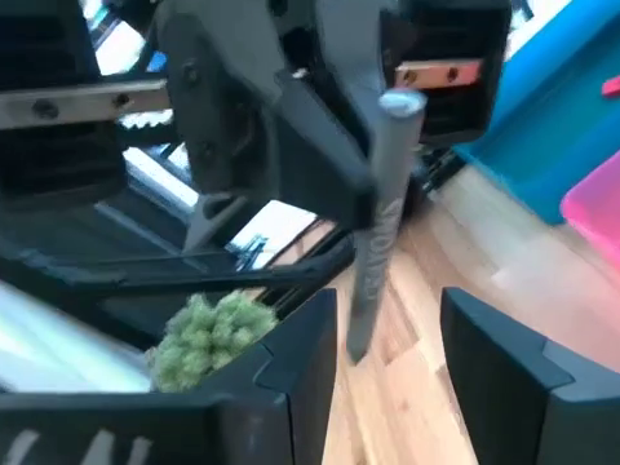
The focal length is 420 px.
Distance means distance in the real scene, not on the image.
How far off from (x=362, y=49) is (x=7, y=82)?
0.10 metres

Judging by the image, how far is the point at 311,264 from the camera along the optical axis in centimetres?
57.0

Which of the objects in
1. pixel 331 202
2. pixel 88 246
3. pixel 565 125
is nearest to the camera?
pixel 331 202

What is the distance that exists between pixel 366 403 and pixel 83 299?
37.0 cm

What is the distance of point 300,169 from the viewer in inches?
4.20

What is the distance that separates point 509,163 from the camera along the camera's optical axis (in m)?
0.45

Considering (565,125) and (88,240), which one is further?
(88,240)

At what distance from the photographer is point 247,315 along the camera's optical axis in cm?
46.3

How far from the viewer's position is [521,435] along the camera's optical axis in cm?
6.2

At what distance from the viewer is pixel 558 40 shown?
45.0 centimetres

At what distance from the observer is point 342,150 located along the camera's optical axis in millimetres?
98

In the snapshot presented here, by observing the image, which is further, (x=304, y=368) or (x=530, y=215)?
(x=530, y=215)

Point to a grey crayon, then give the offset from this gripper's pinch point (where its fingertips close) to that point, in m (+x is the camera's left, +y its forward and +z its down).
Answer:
(377, 221), offset (0.007, -0.014, -0.021)

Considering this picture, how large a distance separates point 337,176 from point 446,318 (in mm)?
42

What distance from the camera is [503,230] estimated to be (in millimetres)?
400

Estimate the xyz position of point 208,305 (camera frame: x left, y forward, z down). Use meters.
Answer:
(0.110, 0.474, 0.080)

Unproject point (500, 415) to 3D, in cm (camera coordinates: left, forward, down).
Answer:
(-3.3, 6.9, 3.2)

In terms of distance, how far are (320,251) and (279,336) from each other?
1.724ft
